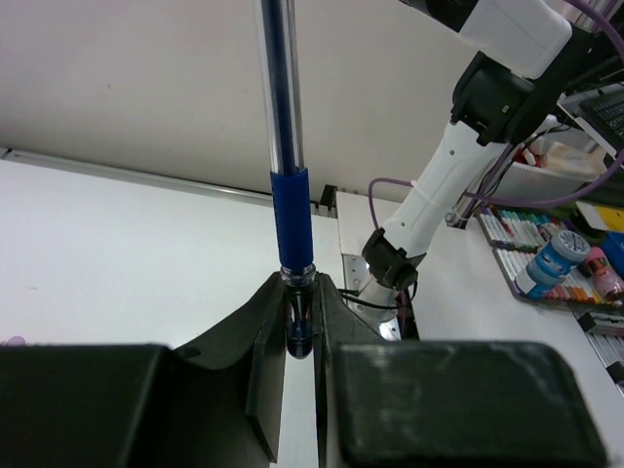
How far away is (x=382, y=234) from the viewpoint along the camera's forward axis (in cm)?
57.3

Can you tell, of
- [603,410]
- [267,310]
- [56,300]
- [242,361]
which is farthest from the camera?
[603,410]

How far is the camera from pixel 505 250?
87.8 centimetres

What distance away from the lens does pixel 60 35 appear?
0.656 meters

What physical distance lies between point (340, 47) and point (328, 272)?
1.345 feet

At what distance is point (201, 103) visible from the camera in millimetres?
750

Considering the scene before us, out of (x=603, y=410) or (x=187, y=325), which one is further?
(x=603, y=410)

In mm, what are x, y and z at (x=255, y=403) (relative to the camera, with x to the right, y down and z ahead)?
(-12, 34, 76)

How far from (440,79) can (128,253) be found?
2.139 ft

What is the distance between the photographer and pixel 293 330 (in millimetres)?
129

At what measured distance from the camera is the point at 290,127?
97mm

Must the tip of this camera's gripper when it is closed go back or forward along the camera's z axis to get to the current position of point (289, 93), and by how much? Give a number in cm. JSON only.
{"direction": "back", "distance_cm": 5.6}

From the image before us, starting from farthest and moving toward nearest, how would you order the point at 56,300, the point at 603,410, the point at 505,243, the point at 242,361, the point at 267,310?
the point at 505,243
the point at 603,410
the point at 56,300
the point at 267,310
the point at 242,361

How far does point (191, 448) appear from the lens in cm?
4.9

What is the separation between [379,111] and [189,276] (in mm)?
486

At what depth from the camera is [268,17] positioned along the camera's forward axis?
8.4 centimetres

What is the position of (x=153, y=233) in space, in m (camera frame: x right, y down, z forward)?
(-0.291, -0.001, 0.684)

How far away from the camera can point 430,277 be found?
0.773 meters

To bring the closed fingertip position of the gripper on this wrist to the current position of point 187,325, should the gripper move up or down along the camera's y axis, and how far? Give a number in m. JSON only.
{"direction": "down", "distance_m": 0.119}

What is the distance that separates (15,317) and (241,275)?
0.322 metres

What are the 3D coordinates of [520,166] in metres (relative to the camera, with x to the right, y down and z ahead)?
(0.472, -0.157, 0.875)

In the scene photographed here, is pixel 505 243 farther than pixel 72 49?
Yes

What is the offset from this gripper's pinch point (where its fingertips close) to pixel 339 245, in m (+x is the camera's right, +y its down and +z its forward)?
(0.056, 0.004, 0.632)

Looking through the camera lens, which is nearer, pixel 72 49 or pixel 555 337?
pixel 72 49

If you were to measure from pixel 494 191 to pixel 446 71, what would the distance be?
34.9 centimetres

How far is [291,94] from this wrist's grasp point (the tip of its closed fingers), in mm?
77

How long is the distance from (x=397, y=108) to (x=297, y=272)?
722mm
